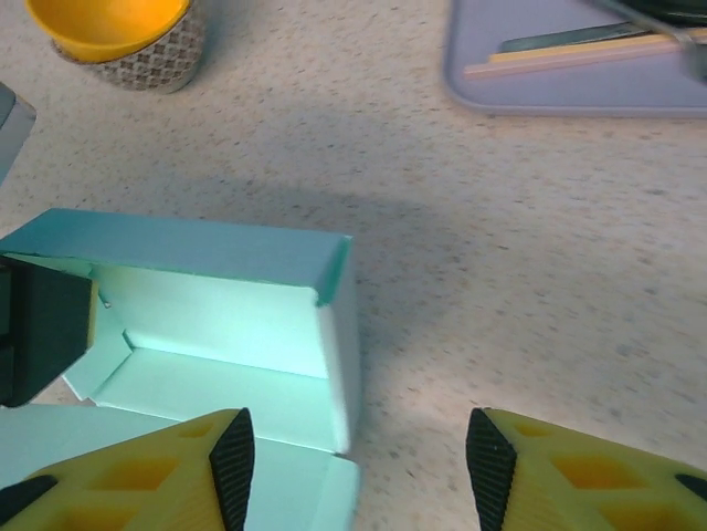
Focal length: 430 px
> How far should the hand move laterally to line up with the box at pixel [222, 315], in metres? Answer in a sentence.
Measured sideways from the fingers, the position of the box at pixel [222, 315] is 0.071 m to the left.
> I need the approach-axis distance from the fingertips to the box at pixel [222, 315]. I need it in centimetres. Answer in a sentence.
In the pointing direction, the distance still to close between the jaws and the box at pixel [222, 315] is 12.3 cm.
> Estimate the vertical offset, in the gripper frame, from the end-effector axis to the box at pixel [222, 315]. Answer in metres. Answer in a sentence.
The TCP, moving up or down in the tool frame to center on the box at pixel [222, 315], needs to go 0.049 m down.
